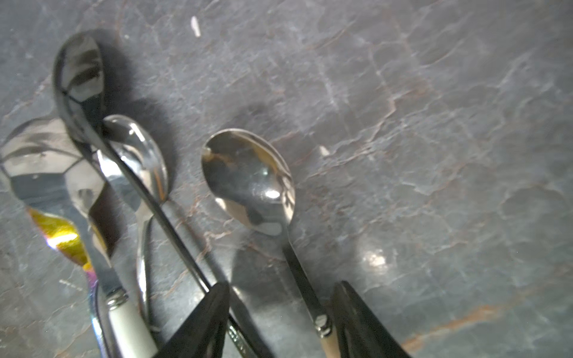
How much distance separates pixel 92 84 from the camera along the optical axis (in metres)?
0.098

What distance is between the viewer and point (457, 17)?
0.081m

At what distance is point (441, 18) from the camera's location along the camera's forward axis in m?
0.082

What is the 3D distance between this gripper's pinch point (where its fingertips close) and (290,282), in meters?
0.007

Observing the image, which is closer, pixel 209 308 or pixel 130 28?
pixel 209 308

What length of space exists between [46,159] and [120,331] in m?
0.098

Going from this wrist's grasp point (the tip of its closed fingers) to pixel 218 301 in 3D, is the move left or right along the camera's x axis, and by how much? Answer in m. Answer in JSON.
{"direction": "left", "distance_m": 0.026}

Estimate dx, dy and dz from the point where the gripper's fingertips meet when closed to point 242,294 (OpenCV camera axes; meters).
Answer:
(-0.021, 0.005, 0.009)

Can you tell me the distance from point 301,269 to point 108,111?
12.6 cm

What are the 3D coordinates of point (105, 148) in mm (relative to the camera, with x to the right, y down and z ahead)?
(-83, -13, 95)

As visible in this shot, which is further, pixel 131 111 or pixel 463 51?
pixel 131 111

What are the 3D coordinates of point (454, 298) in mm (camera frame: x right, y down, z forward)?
(79, 51, 90)

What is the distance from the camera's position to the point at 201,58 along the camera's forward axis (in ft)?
0.317

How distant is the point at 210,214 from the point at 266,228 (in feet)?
0.101

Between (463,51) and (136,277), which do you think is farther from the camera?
(136,277)

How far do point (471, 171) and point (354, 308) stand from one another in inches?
2.86

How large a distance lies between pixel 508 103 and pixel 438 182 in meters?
0.039

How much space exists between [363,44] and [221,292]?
117mm

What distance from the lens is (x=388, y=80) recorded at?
86mm

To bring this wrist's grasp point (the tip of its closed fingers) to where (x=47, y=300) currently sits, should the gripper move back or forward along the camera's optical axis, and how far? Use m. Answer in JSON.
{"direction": "forward", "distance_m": 0.027}

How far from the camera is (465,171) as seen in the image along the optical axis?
8.5 centimetres

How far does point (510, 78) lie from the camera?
80mm

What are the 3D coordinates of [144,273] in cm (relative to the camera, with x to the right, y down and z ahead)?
(-7.4, 4.9, 11.0)

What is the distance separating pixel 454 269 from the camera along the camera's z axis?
8.9 cm

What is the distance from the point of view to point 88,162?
0.109 metres
